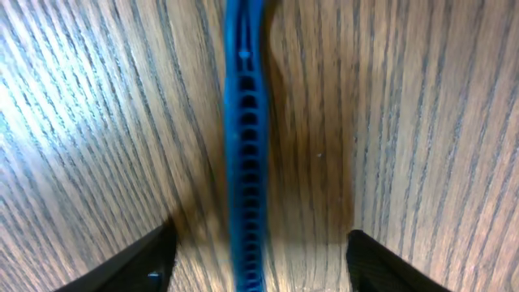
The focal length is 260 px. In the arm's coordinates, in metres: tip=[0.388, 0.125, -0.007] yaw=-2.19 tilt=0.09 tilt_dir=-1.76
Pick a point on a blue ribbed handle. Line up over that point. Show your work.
Blue ribbed handle: pixel (245, 162)
Where the gripper would land: (258, 240)
Error right in the picture ≈ -0.003 m
Error up in the picture ≈ 0.031 m
Picture right, in the arm's axes = (cos(yaw), sin(yaw)) = (cos(-2.19), sin(-2.19)) = (-0.580, -0.814)
Picture up, in the arm's axes = (-sin(yaw), cos(yaw)) = (0.814, -0.580)
Move = error right × picture right + error up × picture up = -0.003 × (-0.580, -0.814) + 0.031 × (0.814, -0.580) = (0.027, -0.016) m
New position = tip + move = (0.388, 0.125) + (0.027, -0.016) = (0.415, 0.109) m
Distance to move = √(0.027² + (-0.016)²) = 0.031 m
Lined up before moving (within 0.02 m)? 0.031 ≥ 0.02, so no
